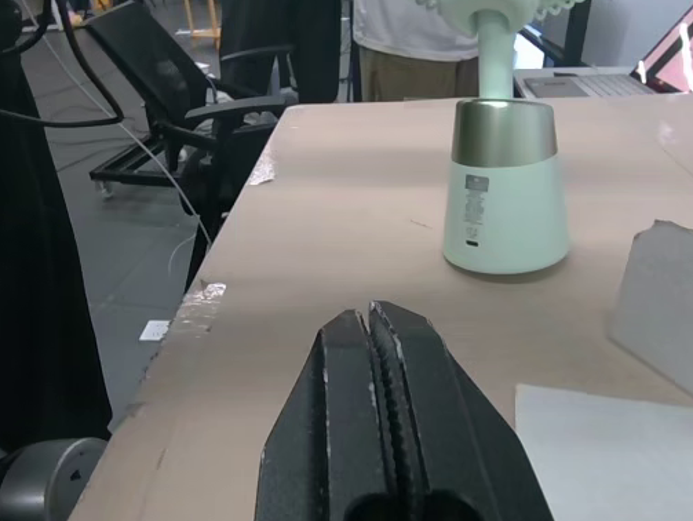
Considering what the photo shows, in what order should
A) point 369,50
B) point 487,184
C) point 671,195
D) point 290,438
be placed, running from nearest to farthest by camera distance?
point 290,438, point 487,184, point 671,195, point 369,50

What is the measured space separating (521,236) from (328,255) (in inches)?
5.07

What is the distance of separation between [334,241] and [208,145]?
0.819 meters

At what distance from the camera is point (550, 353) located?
0.287 meters

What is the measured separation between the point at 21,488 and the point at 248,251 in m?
0.210

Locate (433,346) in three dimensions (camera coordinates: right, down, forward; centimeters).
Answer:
(1.2, 1.2, 7.8)

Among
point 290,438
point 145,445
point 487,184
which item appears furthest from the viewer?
point 487,184

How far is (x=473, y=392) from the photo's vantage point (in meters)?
0.072

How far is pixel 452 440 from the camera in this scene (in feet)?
0.209

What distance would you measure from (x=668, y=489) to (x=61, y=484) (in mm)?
330

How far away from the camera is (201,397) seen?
266 mm

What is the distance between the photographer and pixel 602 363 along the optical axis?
0.919 ft

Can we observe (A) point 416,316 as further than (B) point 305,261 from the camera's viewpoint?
No

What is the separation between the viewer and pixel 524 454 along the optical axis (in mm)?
66

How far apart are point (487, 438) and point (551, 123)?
0.986ft

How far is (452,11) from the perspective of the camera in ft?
0.945

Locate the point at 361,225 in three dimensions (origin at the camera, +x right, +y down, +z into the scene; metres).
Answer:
(0.011, -0.027, 0.417)

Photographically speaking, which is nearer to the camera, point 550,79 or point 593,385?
point 593,385

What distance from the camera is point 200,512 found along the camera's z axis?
212mm

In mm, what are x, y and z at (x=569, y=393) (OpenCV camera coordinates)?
(108, 65, 263)

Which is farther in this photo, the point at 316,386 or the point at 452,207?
the point at 452,207

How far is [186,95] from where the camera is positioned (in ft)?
4.080

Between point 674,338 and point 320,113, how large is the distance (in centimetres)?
50.9
